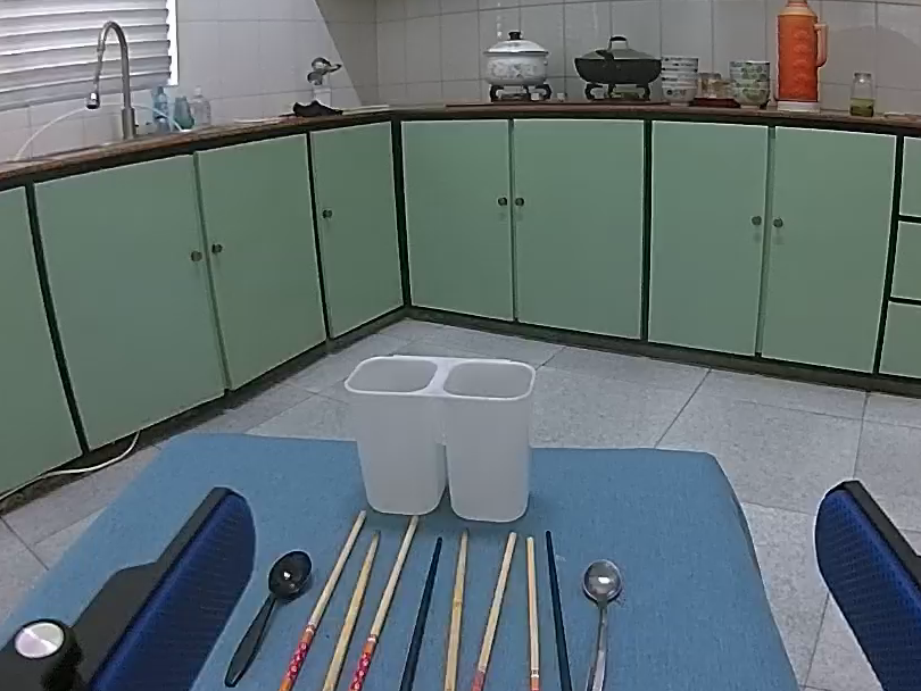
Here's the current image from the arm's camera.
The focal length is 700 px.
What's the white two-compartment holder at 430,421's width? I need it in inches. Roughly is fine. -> 6 inches
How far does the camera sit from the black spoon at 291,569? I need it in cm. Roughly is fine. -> 48 centimeters
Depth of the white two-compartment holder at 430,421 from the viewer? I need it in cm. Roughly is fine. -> 54 centimeters
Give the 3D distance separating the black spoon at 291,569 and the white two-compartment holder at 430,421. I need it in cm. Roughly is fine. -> 16 centimeters
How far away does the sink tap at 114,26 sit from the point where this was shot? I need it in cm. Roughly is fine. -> 167 centimeters
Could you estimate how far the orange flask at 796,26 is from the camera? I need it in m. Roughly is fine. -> 1.76 meters
